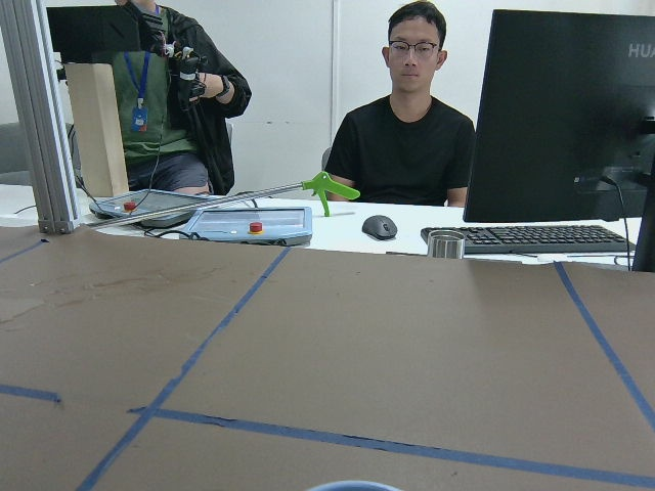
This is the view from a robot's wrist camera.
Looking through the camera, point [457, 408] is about 38.7 centimetres away.
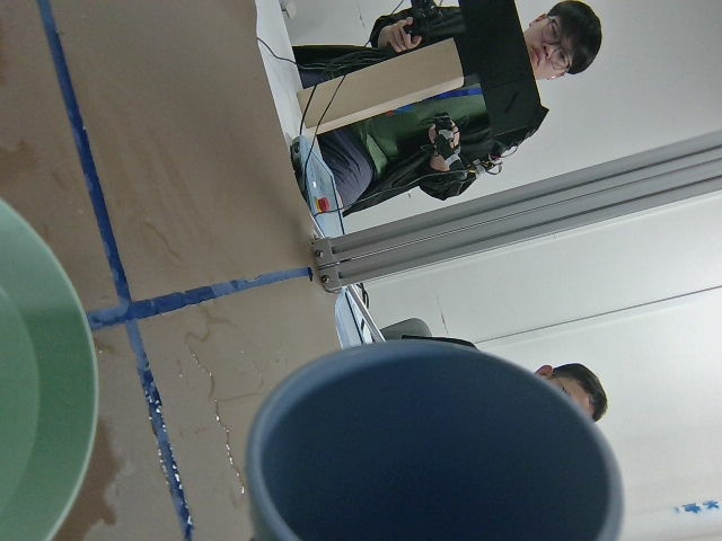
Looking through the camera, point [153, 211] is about 32.7 centimetres away.
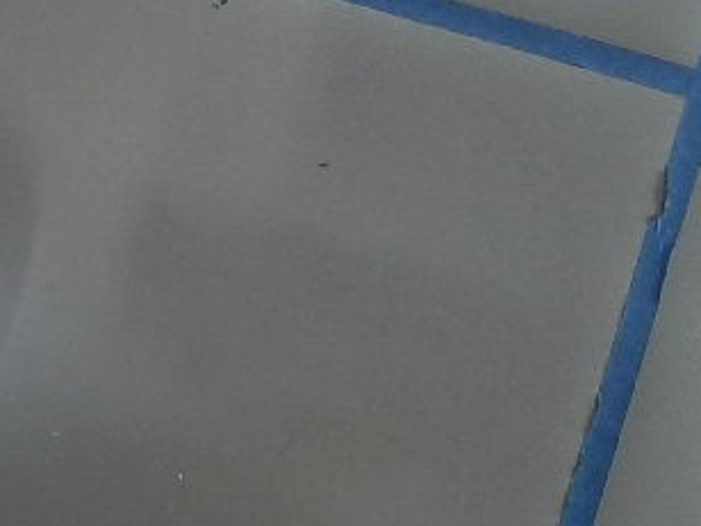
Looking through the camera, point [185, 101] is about 34.3 centimetres away.
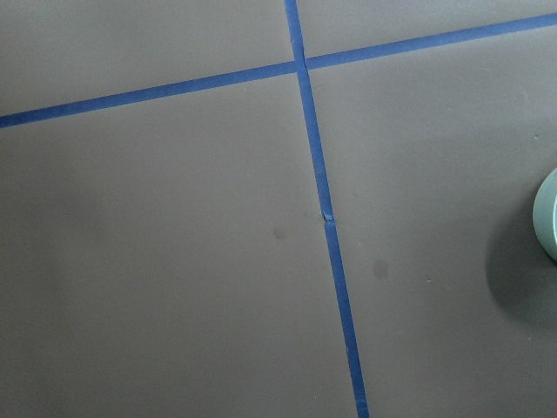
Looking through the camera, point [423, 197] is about 34.8 centimetres away.
